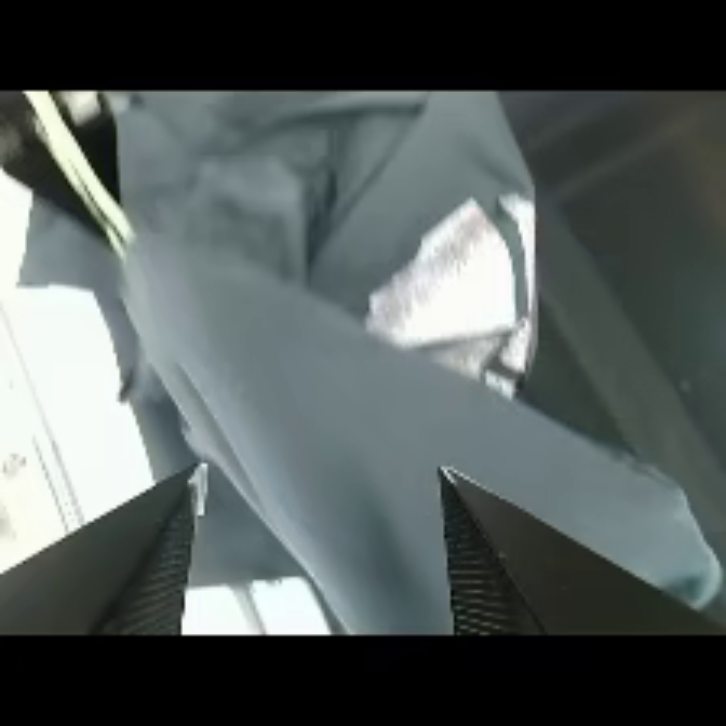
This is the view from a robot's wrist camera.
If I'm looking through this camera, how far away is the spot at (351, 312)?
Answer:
roughly 0.456 m
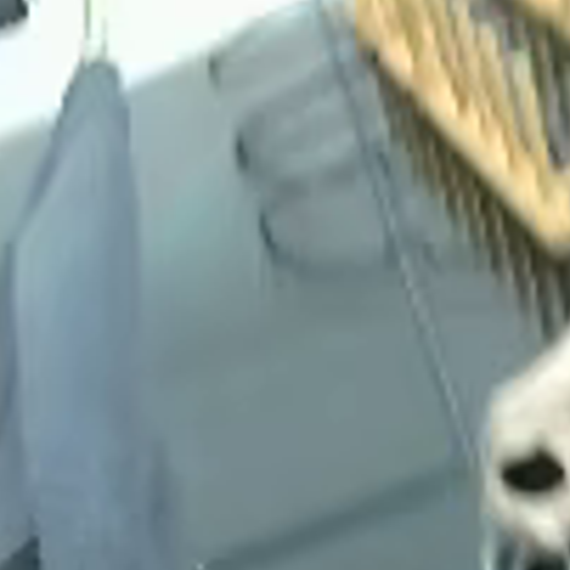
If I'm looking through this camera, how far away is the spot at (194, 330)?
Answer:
roughly 0.810 m
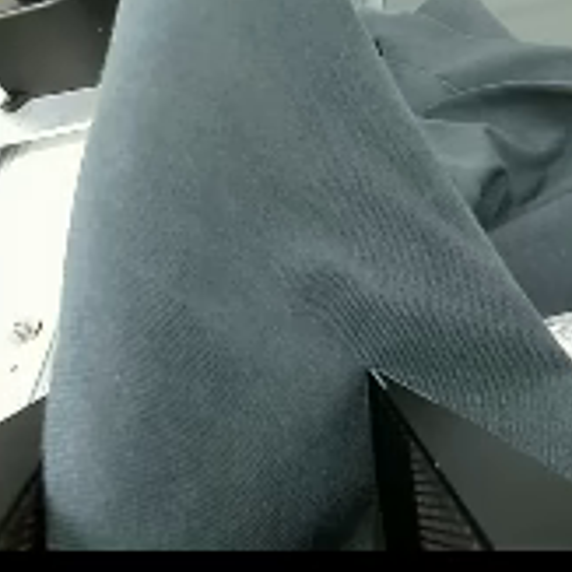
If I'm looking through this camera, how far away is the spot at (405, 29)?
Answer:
roughly 0.509 m
